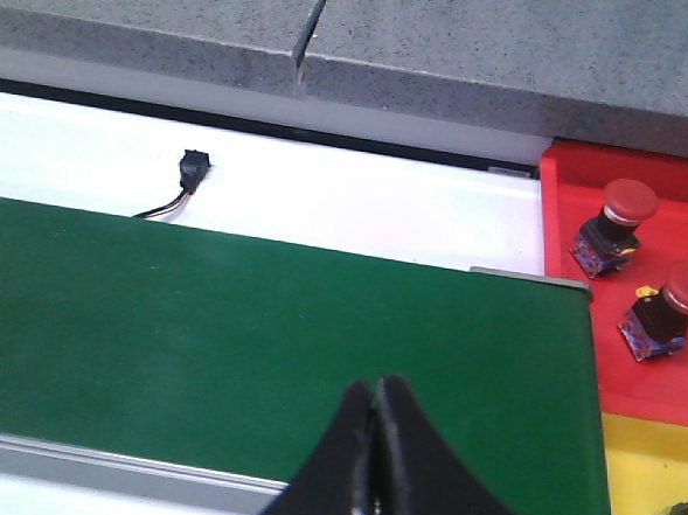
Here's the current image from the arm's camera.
Q1. Is the straight-line distance from the robot's fingertips to the red button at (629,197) more than 700 mm?
1) No
2) Yes
A1. 1

Q2. Horizontally speaking, would a leftward step take the gripper away from the yellow tray at (662,464)?
1) Yes
2) No
A2. 1

Q3. In the image, does the red button appear up or down from the yellow tray at (662,464)?
1) up
2) down
A3. 1

